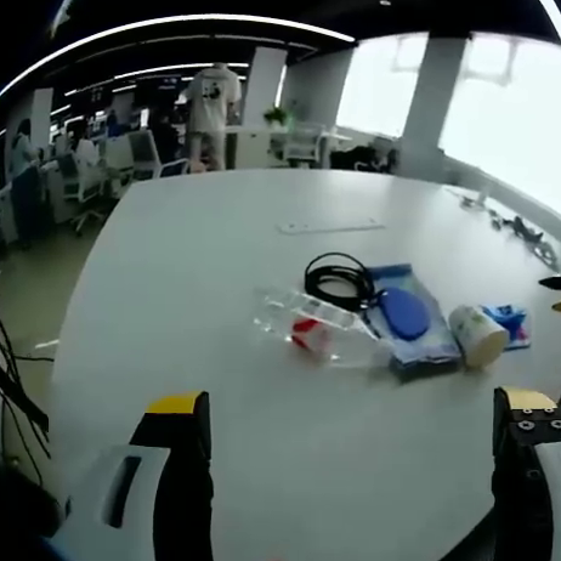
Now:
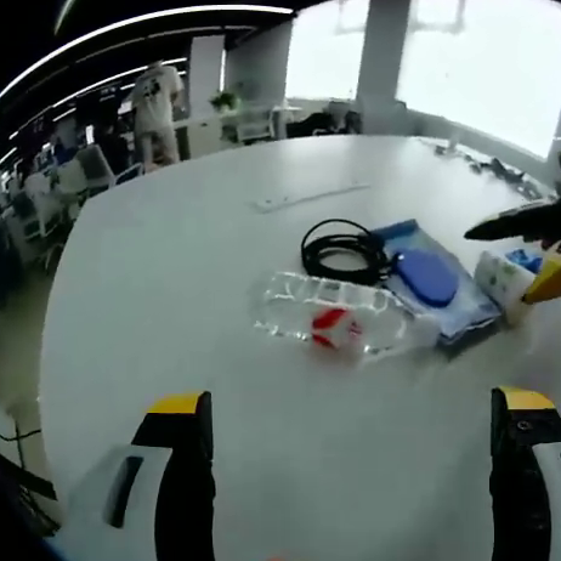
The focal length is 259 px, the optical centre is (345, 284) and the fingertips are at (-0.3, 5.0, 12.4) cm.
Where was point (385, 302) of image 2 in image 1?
[352, 324]
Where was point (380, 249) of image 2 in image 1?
[371, 284]
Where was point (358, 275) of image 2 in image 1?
[346, 301]
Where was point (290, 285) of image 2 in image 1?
[284, 297]
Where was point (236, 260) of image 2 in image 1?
[251, 270]
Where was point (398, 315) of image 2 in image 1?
[362, 336]
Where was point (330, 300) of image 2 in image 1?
[309, 313]
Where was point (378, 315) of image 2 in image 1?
[343, 332]
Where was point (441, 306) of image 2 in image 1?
[409, 339]
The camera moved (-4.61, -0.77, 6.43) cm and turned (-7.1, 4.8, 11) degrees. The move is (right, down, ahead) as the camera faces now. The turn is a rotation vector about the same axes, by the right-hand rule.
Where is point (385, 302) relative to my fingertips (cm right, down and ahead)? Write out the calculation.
Same point in image 1: (352, 324)
Lens distortion: small
Corrected for the turn = (352, 324) rotated by (7.1, -4.8, -11) degrees = (335, 292)
Disparity in x = 335 - 385 = -50 px
Pixels from centre = 335 - 345 = -10 px
Depth = (focal length * move right - pixels from centre * move ahead) / disparity = (259 * (-4.61) - (-10) * 6.43) / (-50) = (-1193.99 - (-64.3)) / (-50) = -1129.69 / (-50) = 22.6 cm
Right of the camera = (x - centre x) * depth / focal length = (385 - 345) * 22.6 / 259 = 3.5 cm
Down from the camera = (y - centre y) * depth / focal length = (302 - 284) * 22.6 / 259 = 1.6 cm
From the fingertips = (right, down, depth) - fingertips = (3.5, 1.6, 22.6) - (-0.3, 5.0, 12.4) = (3.8, -3.4, 10.2) cm
Between the fingers? no
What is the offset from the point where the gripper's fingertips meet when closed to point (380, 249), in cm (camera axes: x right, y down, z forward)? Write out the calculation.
Same point in image 1: (371, 284)
Lens distortion: small
Corrected for the turn = (371, 284) rotated by (7.1, -4.8, -11) degrees = (346, 249)
Disparity in x = 346 - 380 = -34 px
Pixels from centre = 346 - 345 = 1 px
Depth = (focal length * move right - pixels from centre * move ahead) / disparity = (259 * (-4.61) - 1 * 6.43) / (-34) = (-1193.99 - 6.43) / (-34) = -1200.42 / (-34) = 35.3 cm
Right of the camera = (x - centre x) * depth / focal length = (380 - 345) * 35.3 / 259 = 4.8 cm
Down from the camera = (y - centre y) * depth / focal length = (249 - 284) * 35.3 / 259 = -4.8 cm
From the fingertips = (right, down, depth) - fingertips = (4.8, -4.8, 35.3) - (-0.3, 5.0, 12.4) = (5.1, -9.8, 22.9) cm
Between the fingers? no
